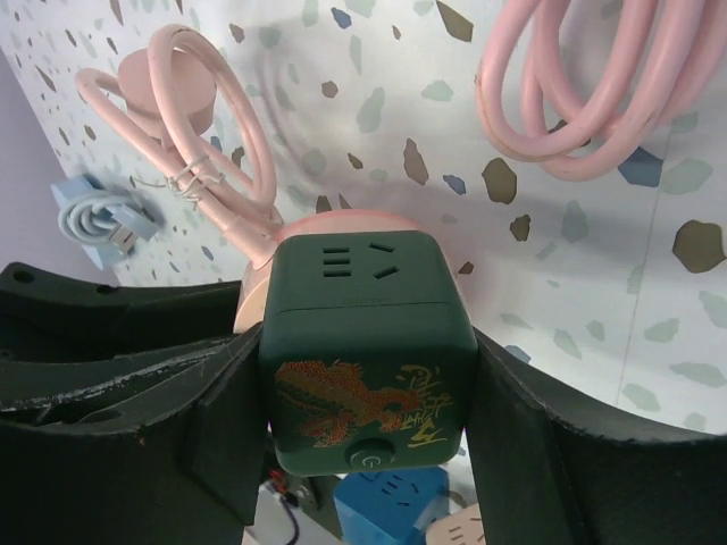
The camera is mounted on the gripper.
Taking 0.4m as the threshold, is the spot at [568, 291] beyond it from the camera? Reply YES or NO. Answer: NO
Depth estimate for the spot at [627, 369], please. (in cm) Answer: 18.4cm
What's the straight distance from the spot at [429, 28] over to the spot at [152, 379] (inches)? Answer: 6.6in
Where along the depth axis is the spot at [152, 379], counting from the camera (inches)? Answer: 6.5in
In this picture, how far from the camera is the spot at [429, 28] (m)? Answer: 0.166m
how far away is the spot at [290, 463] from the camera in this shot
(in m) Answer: 0.130m
